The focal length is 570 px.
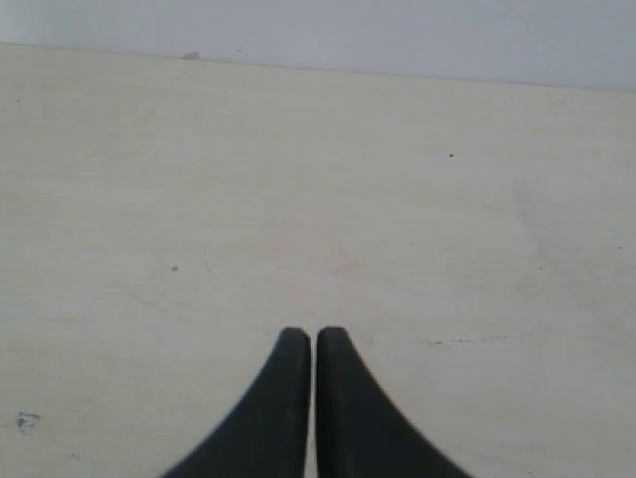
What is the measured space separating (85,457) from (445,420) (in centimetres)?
17.4

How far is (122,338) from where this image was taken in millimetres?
332

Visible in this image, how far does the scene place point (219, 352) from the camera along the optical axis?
0.326m

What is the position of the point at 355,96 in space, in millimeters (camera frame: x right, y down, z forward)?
(40, -151, 602)

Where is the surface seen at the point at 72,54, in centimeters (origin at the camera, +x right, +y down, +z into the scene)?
(-28.3, -21.4, 66.3)

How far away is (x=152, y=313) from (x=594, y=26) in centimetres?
51.7

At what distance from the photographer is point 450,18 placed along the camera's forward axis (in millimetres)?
592

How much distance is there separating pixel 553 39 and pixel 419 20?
140mm

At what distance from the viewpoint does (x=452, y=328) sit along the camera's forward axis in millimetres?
345

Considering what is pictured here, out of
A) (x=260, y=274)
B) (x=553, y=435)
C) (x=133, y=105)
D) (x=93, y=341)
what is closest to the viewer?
(x=553, y=435)

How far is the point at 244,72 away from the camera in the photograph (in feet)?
2.100

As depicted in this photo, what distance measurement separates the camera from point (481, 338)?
340 mm

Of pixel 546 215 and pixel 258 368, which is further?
pixel 546 215

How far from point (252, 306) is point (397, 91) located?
0.351m

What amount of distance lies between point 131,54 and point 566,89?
498 millimetres

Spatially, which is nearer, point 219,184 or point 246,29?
point 219,184

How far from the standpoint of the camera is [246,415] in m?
0.083

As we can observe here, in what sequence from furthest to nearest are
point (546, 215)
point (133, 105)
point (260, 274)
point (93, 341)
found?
point (133, 105) > point (546, 215) > point (260, 274) > point (93, 341)

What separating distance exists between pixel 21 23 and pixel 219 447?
0.728 m

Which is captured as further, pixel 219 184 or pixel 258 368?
pixel 219 184

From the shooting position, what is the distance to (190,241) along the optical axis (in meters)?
0.401

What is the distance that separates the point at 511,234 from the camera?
42.0 centimetres

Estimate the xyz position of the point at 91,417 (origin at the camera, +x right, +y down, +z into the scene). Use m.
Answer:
(-0.112, 0.088, 0.292)
